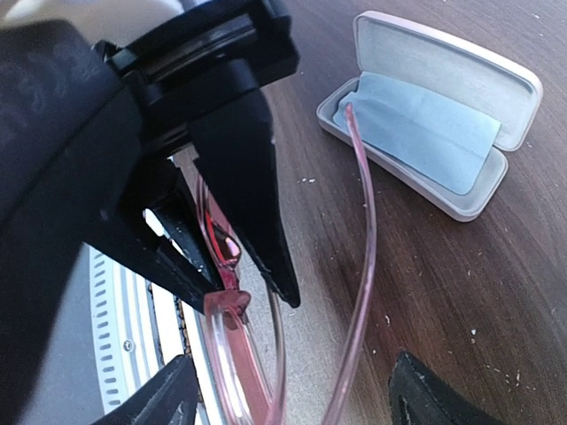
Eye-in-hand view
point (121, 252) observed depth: 8.2 centimetres
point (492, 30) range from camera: 26.8 centimetres
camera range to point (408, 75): 22.5 centimetres
